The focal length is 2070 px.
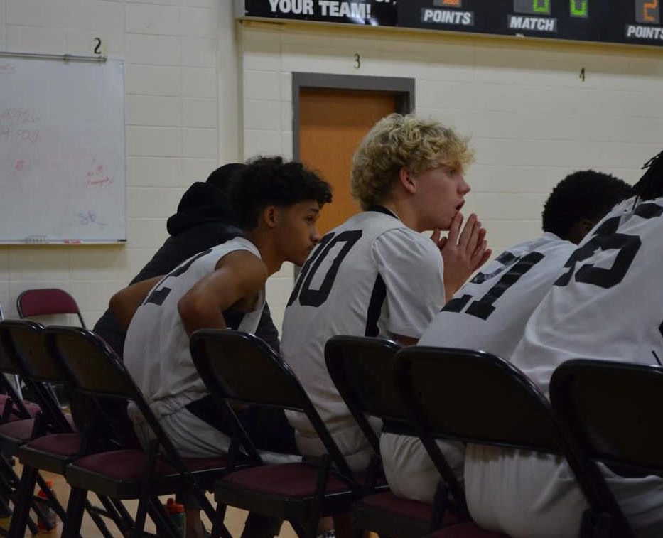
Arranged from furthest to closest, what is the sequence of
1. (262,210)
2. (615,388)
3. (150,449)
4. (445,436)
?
1. (262,210)
2. (150,449)
3. (445,436)
4. (615,388)

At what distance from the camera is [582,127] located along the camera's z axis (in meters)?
14.9

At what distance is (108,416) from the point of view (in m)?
5.45

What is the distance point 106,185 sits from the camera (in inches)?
491

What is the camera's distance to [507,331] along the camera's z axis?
3529 millimetres

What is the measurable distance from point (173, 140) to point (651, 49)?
4082 millimetres

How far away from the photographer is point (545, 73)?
14609 millimetres

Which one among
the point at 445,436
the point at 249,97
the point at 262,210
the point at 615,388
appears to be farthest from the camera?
the point at 249,97

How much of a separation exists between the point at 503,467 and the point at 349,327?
154 centimetres

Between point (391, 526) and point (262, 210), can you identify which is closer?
point (391, 526)

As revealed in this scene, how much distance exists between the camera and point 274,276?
1299cm

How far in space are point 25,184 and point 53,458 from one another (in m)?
6.88

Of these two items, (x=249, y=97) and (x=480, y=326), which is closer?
(x=480, y=326)

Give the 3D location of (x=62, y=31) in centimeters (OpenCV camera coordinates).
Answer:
(-160, -141, 1235)

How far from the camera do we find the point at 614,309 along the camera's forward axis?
286 cm

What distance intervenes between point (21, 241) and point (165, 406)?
279 inches

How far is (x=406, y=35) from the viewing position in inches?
542

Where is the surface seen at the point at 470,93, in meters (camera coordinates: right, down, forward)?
(0.95, -1.20, 14.16)

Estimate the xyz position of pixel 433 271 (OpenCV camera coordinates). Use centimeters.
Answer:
(23, 0, 471)

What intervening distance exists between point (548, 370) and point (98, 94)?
9642mm

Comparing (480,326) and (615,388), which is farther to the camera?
(480,326)

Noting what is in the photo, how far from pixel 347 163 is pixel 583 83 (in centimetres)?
215

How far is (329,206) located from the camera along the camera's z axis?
535 inches
